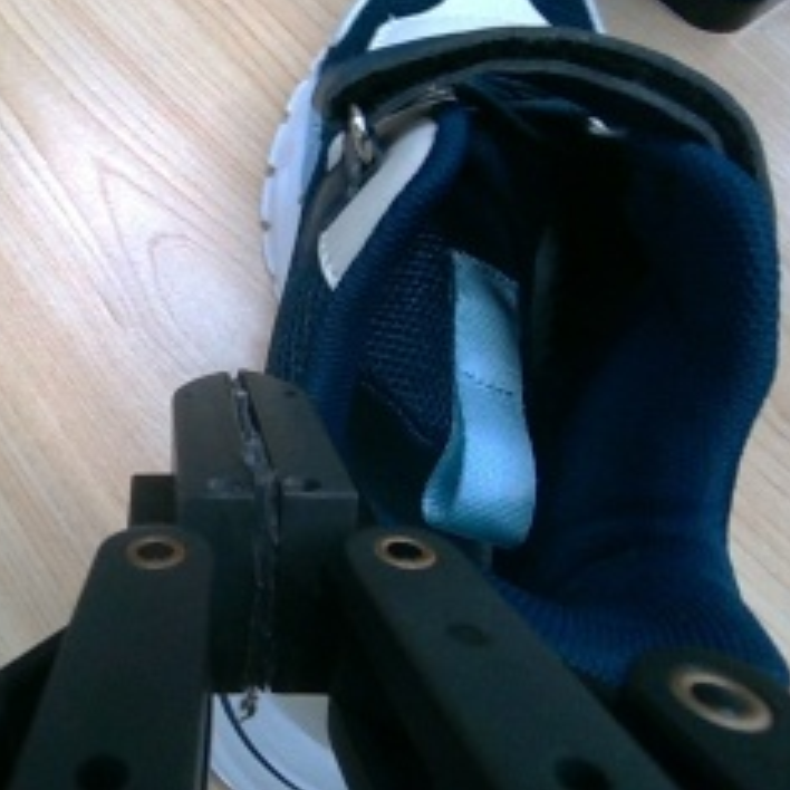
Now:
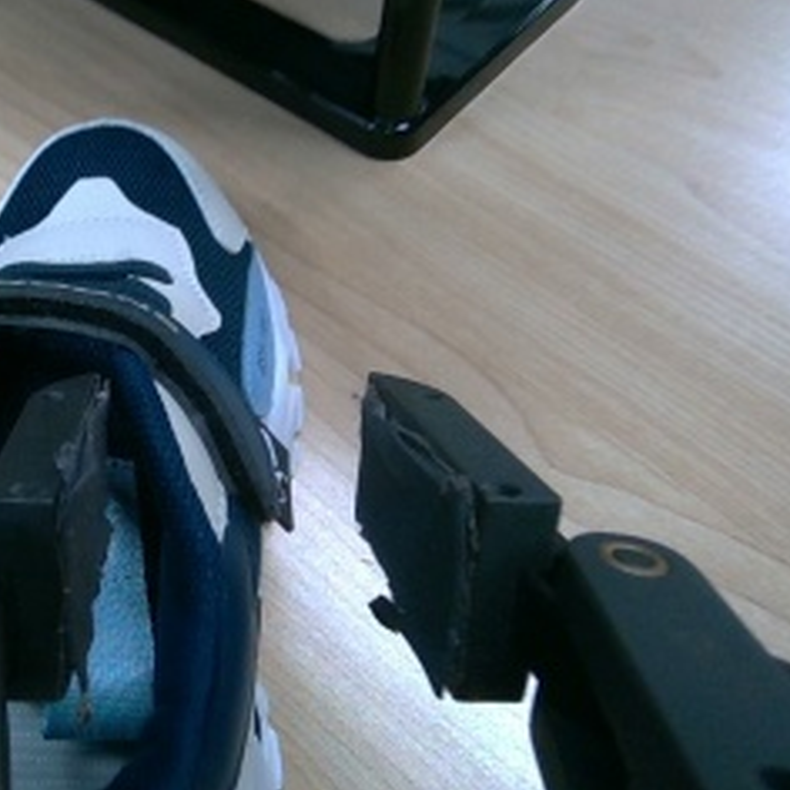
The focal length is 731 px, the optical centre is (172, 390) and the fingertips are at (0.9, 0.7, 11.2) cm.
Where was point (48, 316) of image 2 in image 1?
[637, 82]
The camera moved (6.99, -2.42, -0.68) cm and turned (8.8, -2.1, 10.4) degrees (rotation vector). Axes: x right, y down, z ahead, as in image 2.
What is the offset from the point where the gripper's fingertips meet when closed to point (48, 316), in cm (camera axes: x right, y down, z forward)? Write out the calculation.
In image 1: (637, 82)
Lens distortion: small
Without the rotation = (637, 82) rotated by (-8.8, 2.1, -10.4) degrees = (595, 125)
Parallax in x = 595 − 48 = 547 px
Pixels from centre = 595 − 172 = 423 px
Depth = (focal length × move right − pixels from centre × move ahead) ÷ parallax = (731 × 6.99 − 423 × (-0.68)) ÷ 547 = (5109.69 − (-287.64)) ÷ 547 = 5397.33 ÷ 547 = 9.9 cm
Right of the camera = (x − centre x) × depth ÷ focal length = (48 − 172) × 9.9 ÷ 731 = -1.7 cm
Down from the camera = (y − centre y) × depth ÷ focal length = (316 − 390) × 9.9 ÷ 731 = -1.0 cm
From the fingertips = (right, down, depth) − fingertips = (-1.7, -1.0, 9.9) − (0.9, 0.7, 11.2) = (-2.6, -1.7, -1.3) cm
Is that point where the fingertips would close? no
